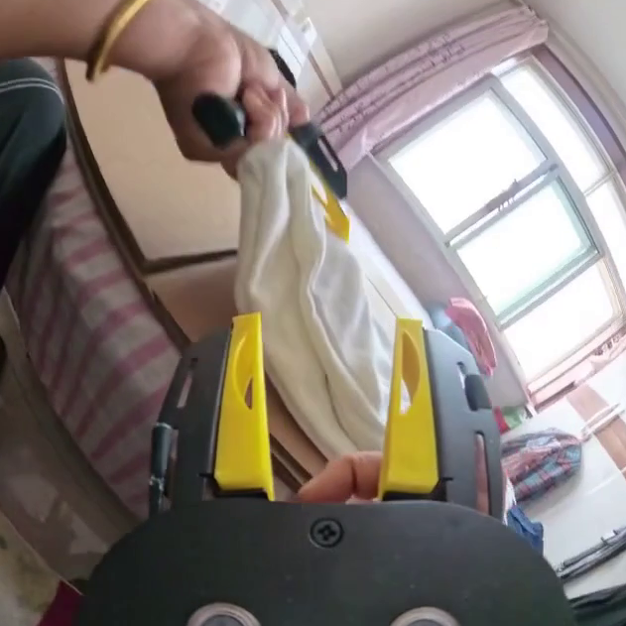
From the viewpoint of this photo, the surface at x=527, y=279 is 2.55m away.
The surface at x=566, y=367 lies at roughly 2.43m from the camera.
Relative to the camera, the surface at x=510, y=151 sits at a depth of 2.26m.
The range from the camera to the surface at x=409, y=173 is 2.63m.
